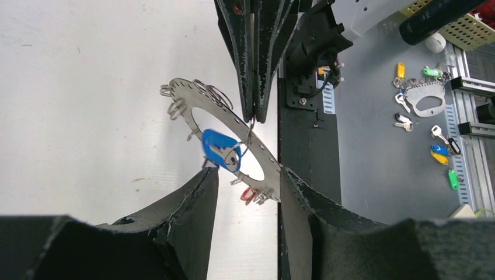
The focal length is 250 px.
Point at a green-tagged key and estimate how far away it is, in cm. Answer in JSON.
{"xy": [452, 175], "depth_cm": 60.4}
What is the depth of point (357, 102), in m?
0.563
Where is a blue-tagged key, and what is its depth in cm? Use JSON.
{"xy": [439, 150], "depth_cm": 60.6}
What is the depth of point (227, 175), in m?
0.436
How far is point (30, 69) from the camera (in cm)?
37.9
